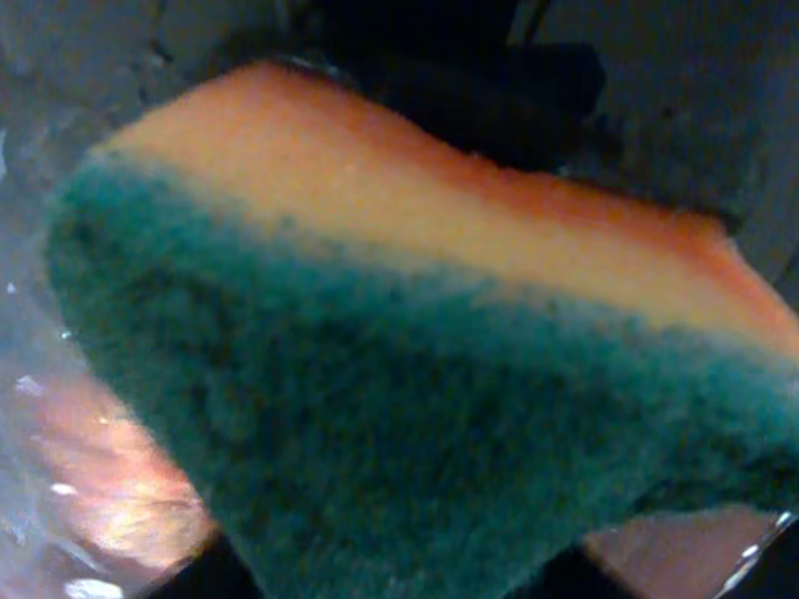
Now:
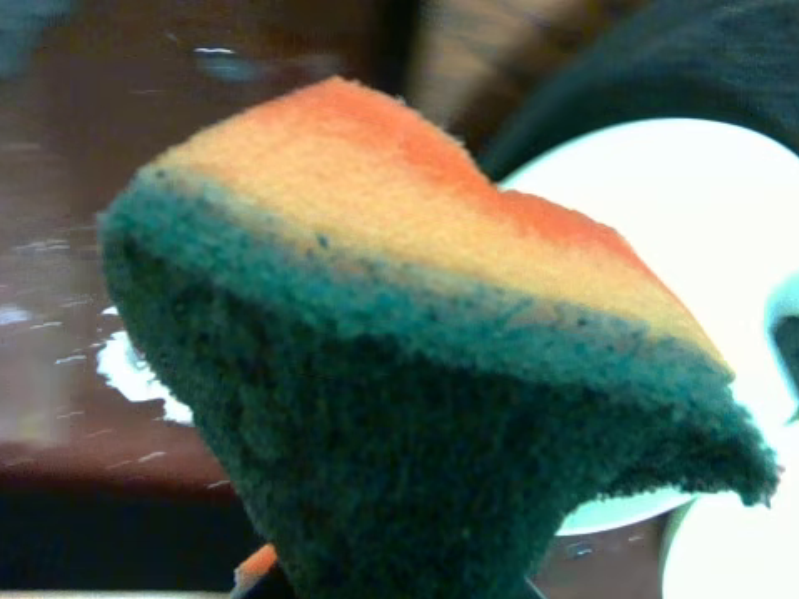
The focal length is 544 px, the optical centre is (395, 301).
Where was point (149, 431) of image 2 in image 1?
out of view
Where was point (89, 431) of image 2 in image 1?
out of view
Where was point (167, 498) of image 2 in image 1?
out of view
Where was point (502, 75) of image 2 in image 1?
out of view
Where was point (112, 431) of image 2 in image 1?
out of view
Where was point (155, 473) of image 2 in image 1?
out of view
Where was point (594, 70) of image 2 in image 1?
out of view
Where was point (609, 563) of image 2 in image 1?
out of view
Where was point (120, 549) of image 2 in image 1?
out of view
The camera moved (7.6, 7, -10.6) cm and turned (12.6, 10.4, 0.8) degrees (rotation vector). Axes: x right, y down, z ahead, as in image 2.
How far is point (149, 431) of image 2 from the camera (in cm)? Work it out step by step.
Match in image 1: out of view, so can't triangulate
Depth ≈ 22.1 cm
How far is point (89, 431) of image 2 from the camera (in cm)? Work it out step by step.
Match in image 1: out of view, so can't triangulate
Depth ≈ 21.7 cm
